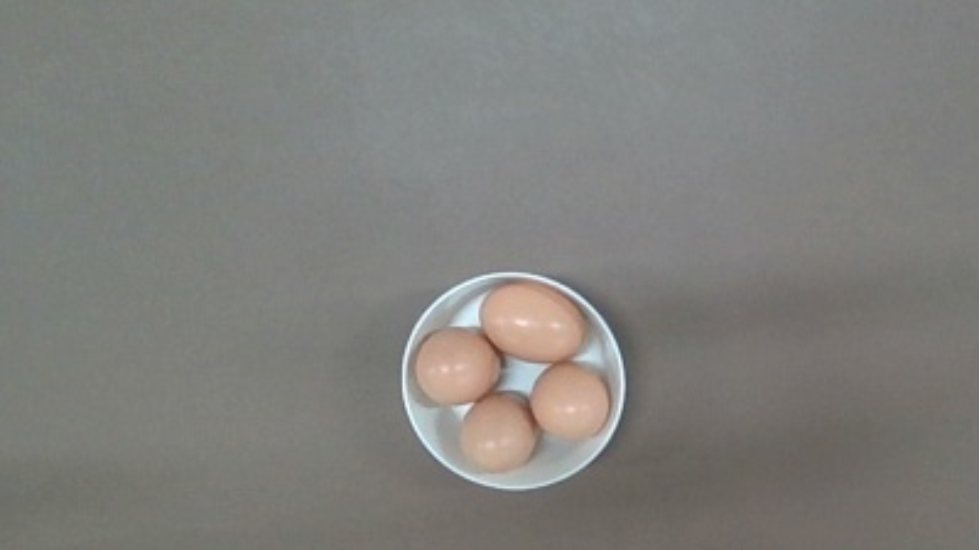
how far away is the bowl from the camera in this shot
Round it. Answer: 0.53 m
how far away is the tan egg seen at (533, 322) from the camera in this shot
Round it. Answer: 0.50 m
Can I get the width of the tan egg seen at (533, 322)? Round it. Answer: 0.06 m
